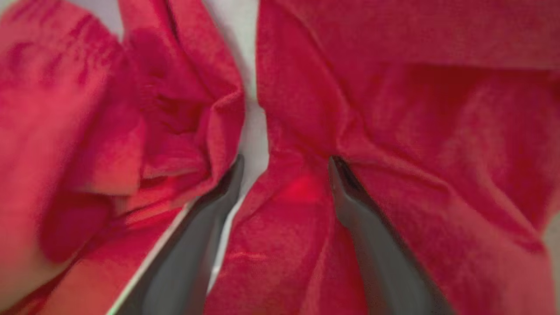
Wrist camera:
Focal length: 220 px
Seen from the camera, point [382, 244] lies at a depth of 6.5 centimetres.
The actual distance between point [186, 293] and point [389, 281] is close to 5.5 centimetres.
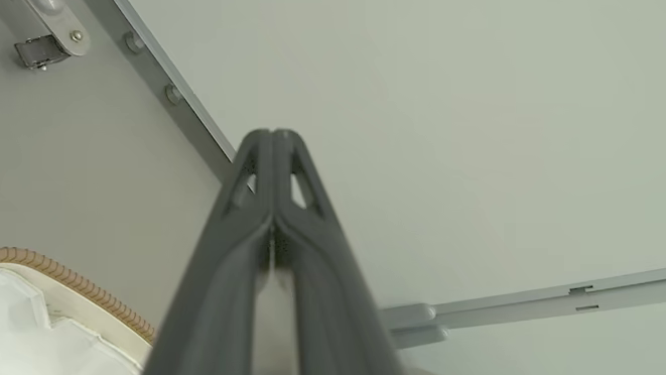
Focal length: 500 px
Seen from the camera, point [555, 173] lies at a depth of 72.6 centimetres.
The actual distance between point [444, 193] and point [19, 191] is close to 57.3 centimetres.
